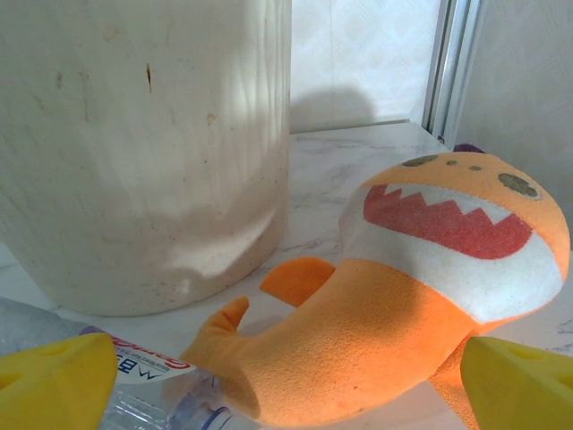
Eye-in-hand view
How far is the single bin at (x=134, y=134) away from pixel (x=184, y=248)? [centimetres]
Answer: 7.6
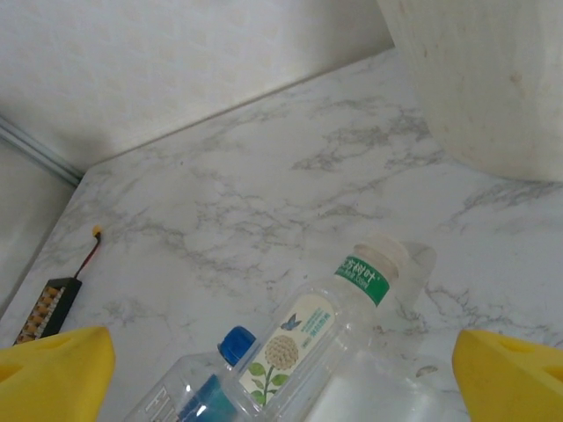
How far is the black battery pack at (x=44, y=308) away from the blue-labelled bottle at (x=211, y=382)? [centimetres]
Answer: 36.9
